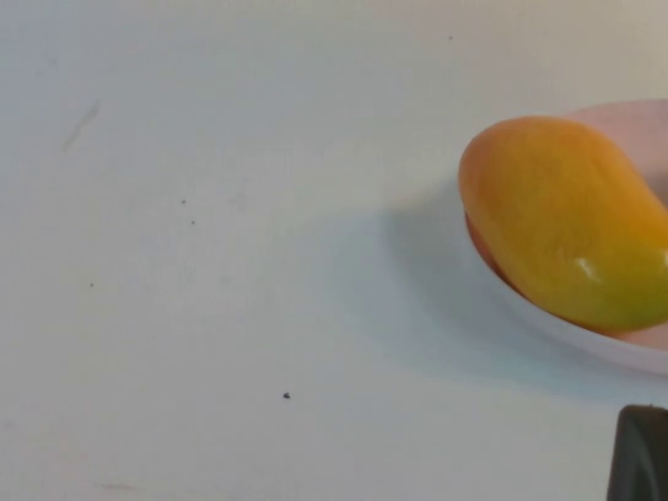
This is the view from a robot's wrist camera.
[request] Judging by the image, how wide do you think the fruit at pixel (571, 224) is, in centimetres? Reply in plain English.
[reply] The fruit at pixel (571, 224) measures 6.2 centimetres across.
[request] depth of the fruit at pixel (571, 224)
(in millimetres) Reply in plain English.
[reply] The fruit at pixel (571, 224) has a depth from the camera of 267 millimetres.
